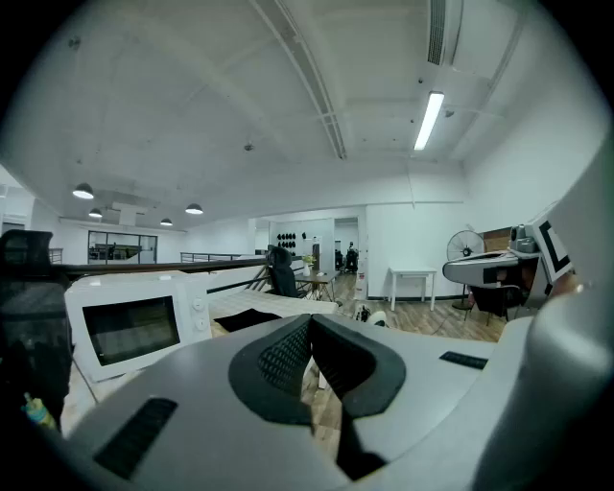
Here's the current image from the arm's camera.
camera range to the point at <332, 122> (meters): 2.087
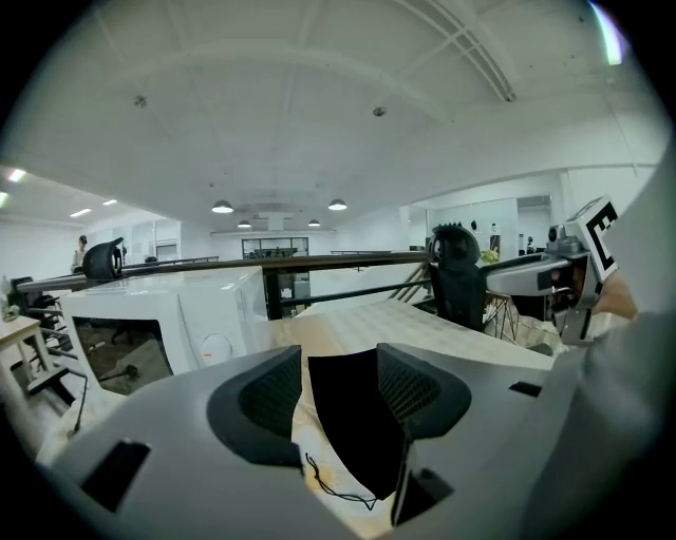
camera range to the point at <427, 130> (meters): 2.412
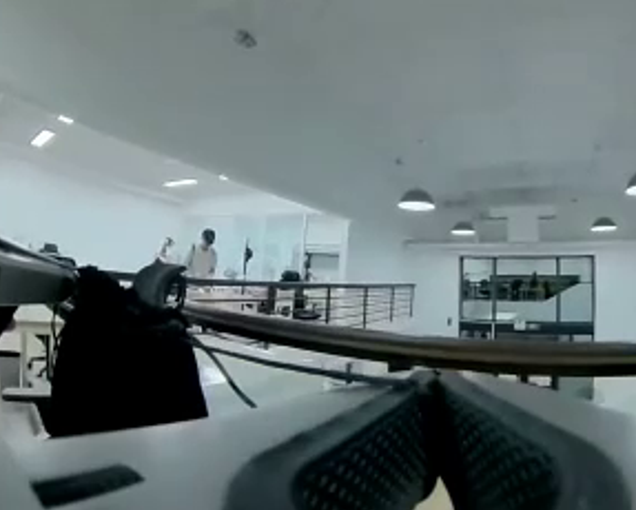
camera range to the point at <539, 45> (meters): 2.240
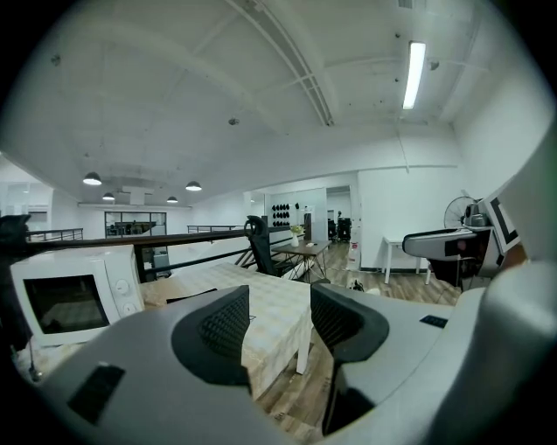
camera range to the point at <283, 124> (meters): 2.922
